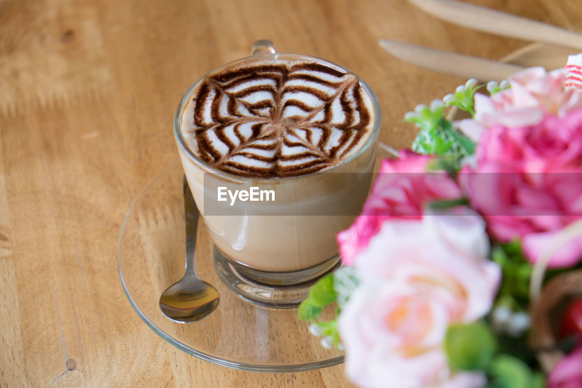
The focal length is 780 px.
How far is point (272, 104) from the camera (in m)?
0.344
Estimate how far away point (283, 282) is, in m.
0.356
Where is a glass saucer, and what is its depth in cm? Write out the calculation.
Position in the image: (233, 313)
Endpoints: (126, 217), (292, 371)
Apparent size = √((292 - 126)² + (371 - 217)²) = 226 px
Real size ≈ 9.8 cm
Distance = focal length × real size / apparent size = 780 × 9.8 / 226 = 33.8 cm
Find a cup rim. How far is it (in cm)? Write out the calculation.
Position in the image: (276, 178)
Endpoints: (175, 133), (381, 113)
Apparent size = √((381 - 175)² + (133 - 113)²) = 207 px
Real size ≈ 8.5 cm
Distance = focal length × real size / apparent size = 780 × 8.5 / 207 = 32.0 cm
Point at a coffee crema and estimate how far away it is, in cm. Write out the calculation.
Position in the image: (278, 118)
Endpoints: (182, 126), (372, 112)
Apparent size = √((372 - 182)² + (126 - 112)²) = 191 px
Real size ≈ 8.2 cm
Distance = focal length × real size / apparent size = 780 × 8.2 / 191 = 33.5 cm
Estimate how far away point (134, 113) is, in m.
0.446
